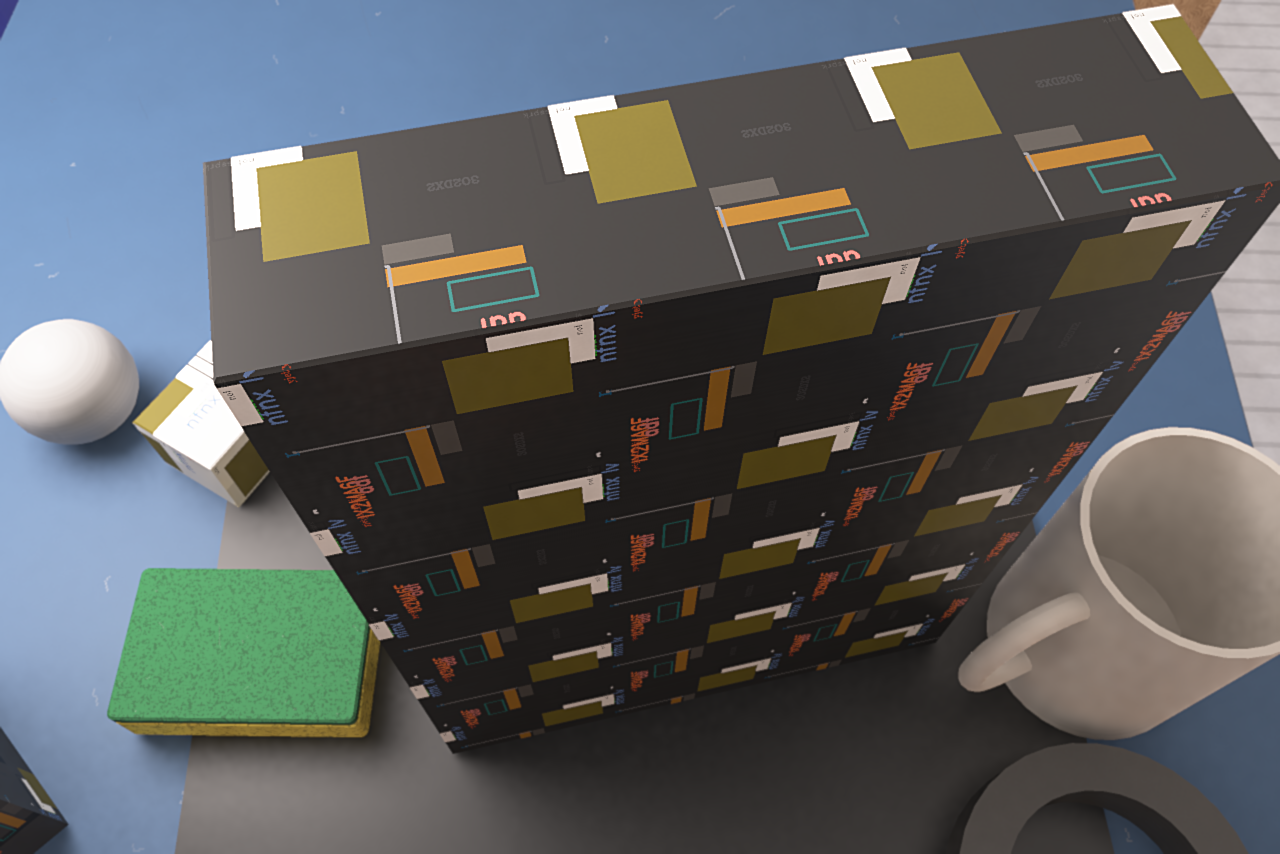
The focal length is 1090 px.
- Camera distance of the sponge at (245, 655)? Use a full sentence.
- As far as I can tell, the sponge at (245, 655) is 43.2 centimeters from the camera.
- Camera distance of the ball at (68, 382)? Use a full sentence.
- As far as I can tell, the ball at (68, 382) is 46.9 centimeters from the camera.
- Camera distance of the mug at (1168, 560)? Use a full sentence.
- As far as I can tell, the mug at (1168, 560) is 45.4 centimeters from the camera.
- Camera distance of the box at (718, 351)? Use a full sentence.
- As far as I can tell, the box at (718, 351) is 21.7 centimeters from the camera.
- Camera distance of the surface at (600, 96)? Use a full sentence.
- As far as I can tell, the surface at (600, 96) is 62.3 centimeters from the camera.
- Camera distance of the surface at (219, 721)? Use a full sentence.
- As far as I can tell, the surface at (219, 721) is 42.1 centimeters from the camera.
